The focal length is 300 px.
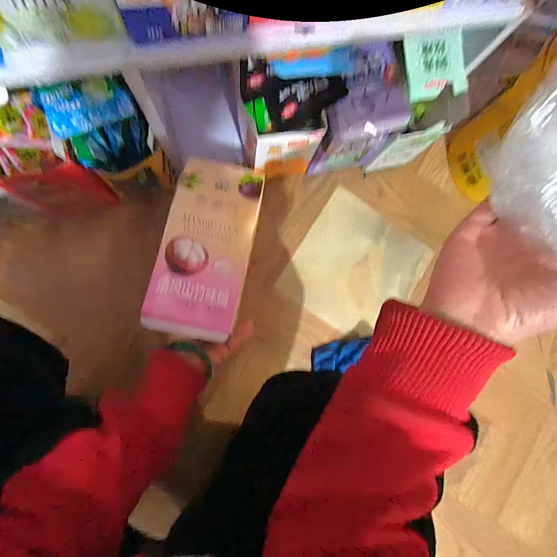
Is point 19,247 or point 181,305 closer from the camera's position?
point 181,305

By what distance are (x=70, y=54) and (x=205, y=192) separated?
0.641ft

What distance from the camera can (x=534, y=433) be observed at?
66.8 cm

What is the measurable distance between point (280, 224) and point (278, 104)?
0.758ft

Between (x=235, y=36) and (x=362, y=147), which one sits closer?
(x=235, y=36)

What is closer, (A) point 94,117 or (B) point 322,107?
(A) point 94,117

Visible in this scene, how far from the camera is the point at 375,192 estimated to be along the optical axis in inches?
26.58

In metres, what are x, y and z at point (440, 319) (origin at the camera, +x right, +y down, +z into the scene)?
(0.112, 0.028, 0.208)

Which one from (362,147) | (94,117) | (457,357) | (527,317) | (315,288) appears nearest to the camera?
(527,317)

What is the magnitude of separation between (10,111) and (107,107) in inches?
4.80

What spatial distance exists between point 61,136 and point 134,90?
4.75 inches

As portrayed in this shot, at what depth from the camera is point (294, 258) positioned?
24.79 inches

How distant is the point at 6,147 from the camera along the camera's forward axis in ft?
1.272

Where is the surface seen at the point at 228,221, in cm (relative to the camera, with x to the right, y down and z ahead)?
(-6.9, -8.0, 42.3)

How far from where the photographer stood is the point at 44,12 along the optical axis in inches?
10.65

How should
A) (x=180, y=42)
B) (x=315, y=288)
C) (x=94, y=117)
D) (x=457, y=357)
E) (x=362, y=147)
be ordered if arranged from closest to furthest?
(x=457, y=357)
(x=180, y=42)
(x=94, y=117)
(x=362, y=147)
(x=315, y=288)

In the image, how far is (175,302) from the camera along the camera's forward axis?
393 mm

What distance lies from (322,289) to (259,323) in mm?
152

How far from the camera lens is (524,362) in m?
0.683

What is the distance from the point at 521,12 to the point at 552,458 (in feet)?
2.752

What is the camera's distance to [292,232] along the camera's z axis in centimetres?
63.4

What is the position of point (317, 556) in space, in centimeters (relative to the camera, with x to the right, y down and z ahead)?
(2.7, 19.1, 20.7)

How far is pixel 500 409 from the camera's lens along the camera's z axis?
67.0cm
